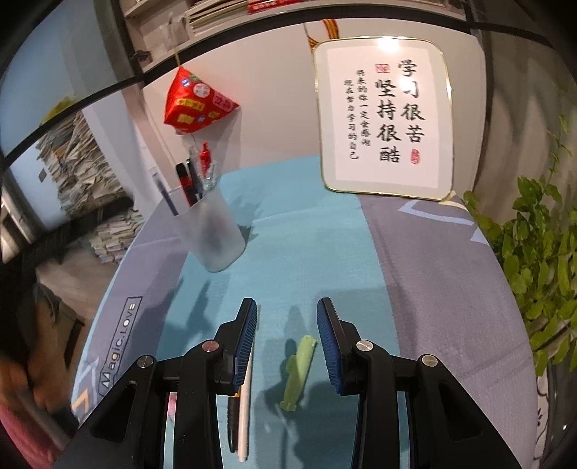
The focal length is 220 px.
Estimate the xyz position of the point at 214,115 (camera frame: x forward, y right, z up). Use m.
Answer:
(0.490, -0.190, 0.344)

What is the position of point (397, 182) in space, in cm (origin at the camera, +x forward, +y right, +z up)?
(26.9, 15.1, 8.8)

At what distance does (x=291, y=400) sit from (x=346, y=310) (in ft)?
0.312

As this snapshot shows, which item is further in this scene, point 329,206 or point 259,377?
point 329,206

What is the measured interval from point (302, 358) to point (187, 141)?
70.0cm

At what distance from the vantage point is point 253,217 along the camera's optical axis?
325mm

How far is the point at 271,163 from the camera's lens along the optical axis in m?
0.439

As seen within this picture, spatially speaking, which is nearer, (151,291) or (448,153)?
(448,153)

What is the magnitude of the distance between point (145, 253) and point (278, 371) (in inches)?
12.23

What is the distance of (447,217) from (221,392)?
0.982 feet

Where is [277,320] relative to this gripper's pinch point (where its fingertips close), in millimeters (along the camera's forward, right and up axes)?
(75, -10, -34)

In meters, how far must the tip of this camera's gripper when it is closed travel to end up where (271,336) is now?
0.082

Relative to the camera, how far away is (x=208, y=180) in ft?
0.681

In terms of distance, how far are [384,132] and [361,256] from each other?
0.173 m

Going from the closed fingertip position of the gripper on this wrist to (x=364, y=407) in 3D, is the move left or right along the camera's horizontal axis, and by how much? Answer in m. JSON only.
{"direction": "right", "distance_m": 0.023}

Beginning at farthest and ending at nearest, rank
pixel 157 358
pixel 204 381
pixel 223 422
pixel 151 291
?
pixel 151 291 > pixel 157 358 > pixel 223 422 > pixel 204 381

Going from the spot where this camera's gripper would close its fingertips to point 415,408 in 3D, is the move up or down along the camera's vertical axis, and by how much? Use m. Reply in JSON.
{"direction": "down", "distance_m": 0.020}

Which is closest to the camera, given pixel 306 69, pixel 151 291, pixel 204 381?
pixel 204 381

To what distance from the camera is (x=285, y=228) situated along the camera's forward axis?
29.0 centimetres

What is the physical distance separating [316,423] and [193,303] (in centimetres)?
18.7

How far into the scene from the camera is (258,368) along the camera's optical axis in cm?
17.5

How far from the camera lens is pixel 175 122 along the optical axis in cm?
41.3

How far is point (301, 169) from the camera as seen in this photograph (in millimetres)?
393

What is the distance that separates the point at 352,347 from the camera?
0.256ft

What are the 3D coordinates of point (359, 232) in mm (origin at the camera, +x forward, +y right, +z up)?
(254, 86, 17)

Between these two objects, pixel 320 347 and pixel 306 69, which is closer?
pixel 320 347

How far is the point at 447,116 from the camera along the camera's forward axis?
0.647ft
